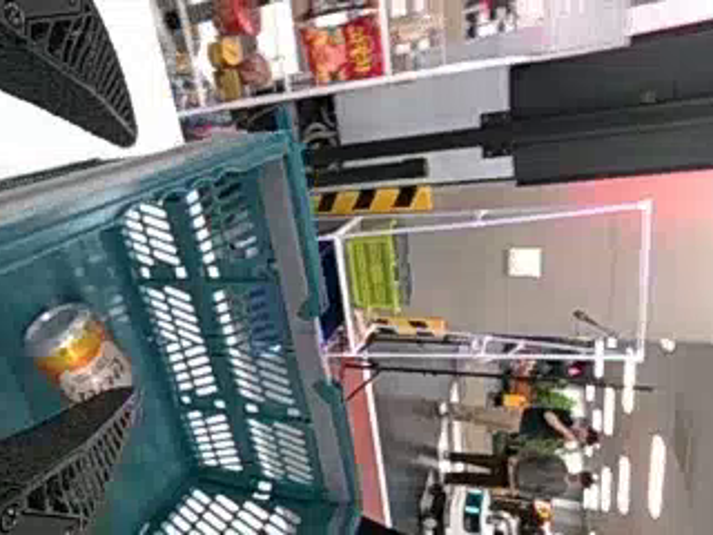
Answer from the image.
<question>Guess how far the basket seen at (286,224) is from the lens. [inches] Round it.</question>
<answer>17 inches.</answer>
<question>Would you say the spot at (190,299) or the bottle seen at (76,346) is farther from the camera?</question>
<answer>The spot at (190,299).</answer>
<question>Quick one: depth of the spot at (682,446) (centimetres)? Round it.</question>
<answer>457 centimetres.</answer>
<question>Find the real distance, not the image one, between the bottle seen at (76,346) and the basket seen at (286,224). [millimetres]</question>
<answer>217 millimetres.</answer>
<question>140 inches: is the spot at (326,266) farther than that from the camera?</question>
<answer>No.</answer>
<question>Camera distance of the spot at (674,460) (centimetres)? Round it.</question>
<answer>486 centimetres.</answer>
